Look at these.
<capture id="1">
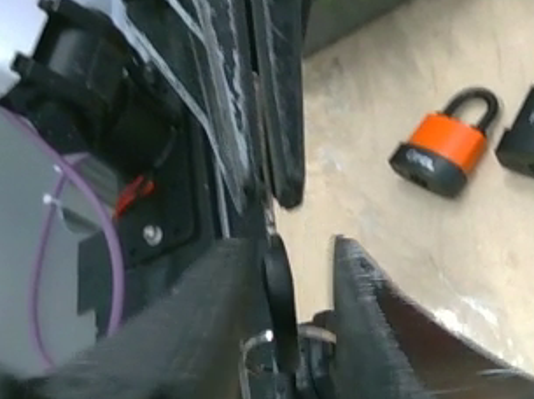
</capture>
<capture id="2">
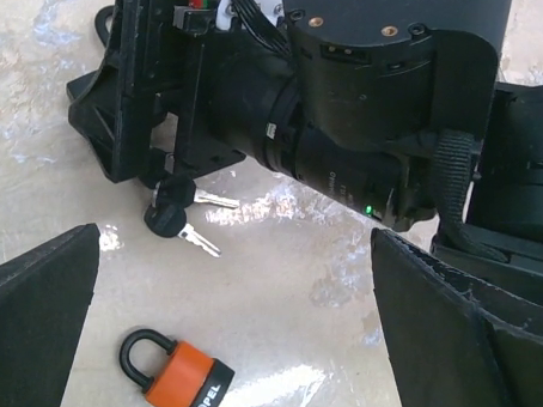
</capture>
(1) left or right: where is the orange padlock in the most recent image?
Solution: left
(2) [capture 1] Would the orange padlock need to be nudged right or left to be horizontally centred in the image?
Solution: left
